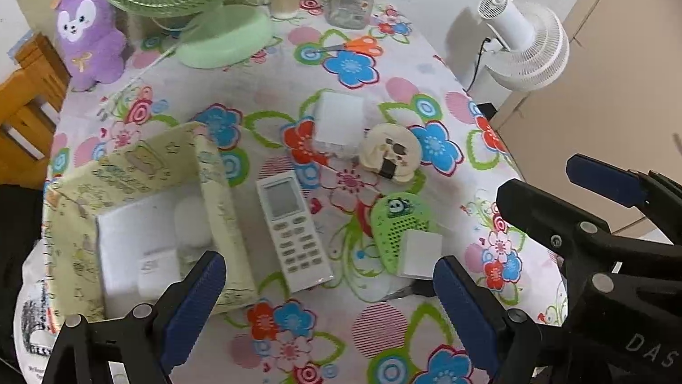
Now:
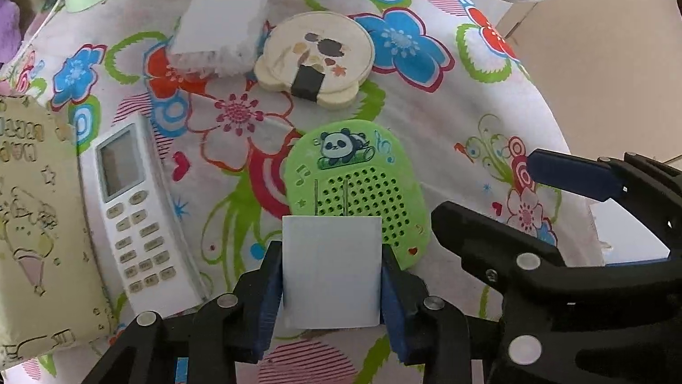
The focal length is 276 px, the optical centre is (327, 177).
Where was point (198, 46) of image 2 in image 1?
[333, 140]
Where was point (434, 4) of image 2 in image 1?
[455, 116]
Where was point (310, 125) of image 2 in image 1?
[387, 192]
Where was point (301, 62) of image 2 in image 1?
[384, 156]
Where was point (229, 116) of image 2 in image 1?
[345, 182]
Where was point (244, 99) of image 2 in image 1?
[352, 173]
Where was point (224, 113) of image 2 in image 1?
[342, 180]
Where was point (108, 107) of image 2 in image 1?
[256, 160]
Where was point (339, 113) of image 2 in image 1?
[403, 187]
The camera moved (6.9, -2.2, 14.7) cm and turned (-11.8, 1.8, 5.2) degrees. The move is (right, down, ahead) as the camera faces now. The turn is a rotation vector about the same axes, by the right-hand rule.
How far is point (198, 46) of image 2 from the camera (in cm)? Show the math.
Match in image 1: (333, 140)
Lens distortion: too large to triangulate
Depth ≈ 14.1 cm
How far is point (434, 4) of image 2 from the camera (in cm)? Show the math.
Match in image 1: (455, 116)
Lens distortion: too large to triangulate
Depth ≈ 20.5 cm
